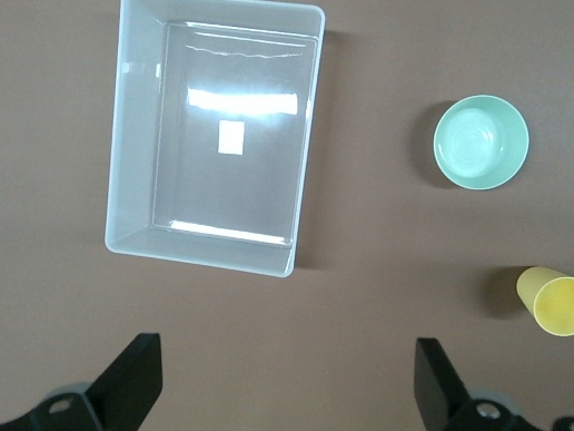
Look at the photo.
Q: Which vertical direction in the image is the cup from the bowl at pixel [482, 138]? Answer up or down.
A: down
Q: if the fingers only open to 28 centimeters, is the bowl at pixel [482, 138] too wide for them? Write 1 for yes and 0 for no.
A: 0
